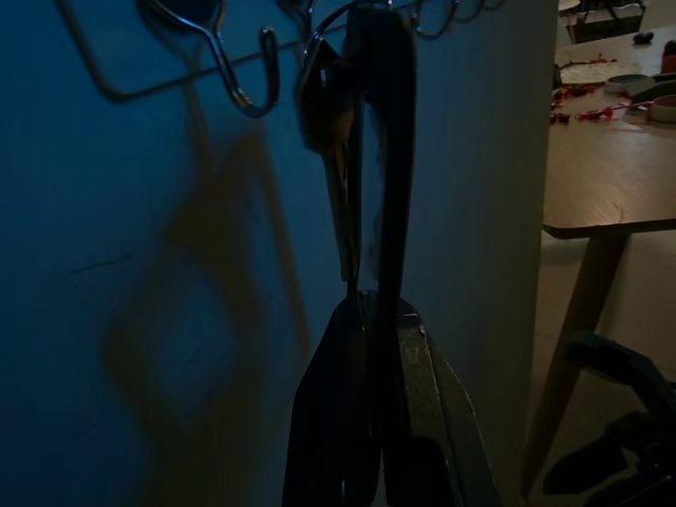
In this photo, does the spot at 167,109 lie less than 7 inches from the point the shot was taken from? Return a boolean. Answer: true
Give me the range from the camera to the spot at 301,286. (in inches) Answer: 6
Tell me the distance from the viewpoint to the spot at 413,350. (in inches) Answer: 3
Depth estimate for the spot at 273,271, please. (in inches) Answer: 6
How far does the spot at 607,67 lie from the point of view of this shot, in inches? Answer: 37
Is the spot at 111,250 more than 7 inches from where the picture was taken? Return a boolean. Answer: false
